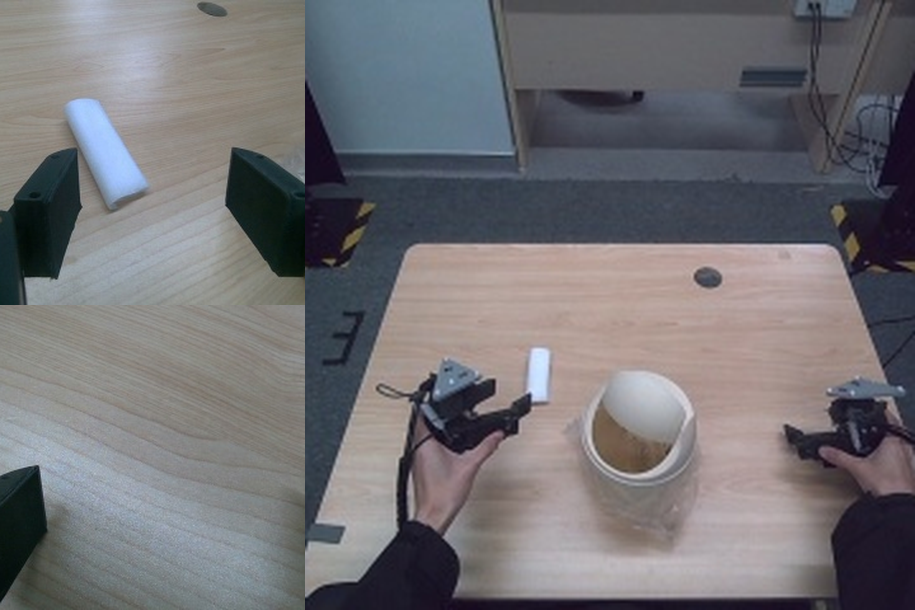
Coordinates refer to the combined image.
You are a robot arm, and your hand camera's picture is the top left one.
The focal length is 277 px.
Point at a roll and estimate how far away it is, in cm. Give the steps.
Position in the image: (105, 153)
Endpoints: (86, 159), (122, 141)
Size in pixels = √((122 − 86)² + (159 − 141)²) = 40 px
Physical size ≈ 3.0 cm
Distance = focal length × physical size / size in pixels = 277 × 3.0 / 40 = 20.8 cm
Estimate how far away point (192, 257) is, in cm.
17.6
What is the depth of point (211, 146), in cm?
24.1
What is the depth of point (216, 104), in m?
0.279
